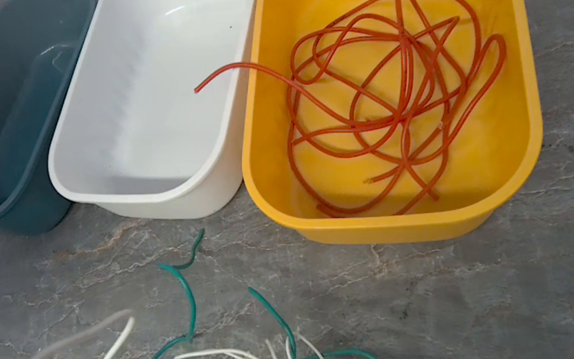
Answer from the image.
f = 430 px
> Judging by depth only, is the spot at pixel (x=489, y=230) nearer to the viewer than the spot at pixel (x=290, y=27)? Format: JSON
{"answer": true}
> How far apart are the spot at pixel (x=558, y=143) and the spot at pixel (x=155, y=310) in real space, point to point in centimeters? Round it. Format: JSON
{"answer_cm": 30}
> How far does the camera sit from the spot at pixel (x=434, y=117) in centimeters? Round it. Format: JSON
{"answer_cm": 32}
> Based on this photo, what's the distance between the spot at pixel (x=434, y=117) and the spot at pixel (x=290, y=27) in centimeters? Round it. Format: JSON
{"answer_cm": 14}
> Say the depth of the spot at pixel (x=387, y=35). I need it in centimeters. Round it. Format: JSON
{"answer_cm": 36}
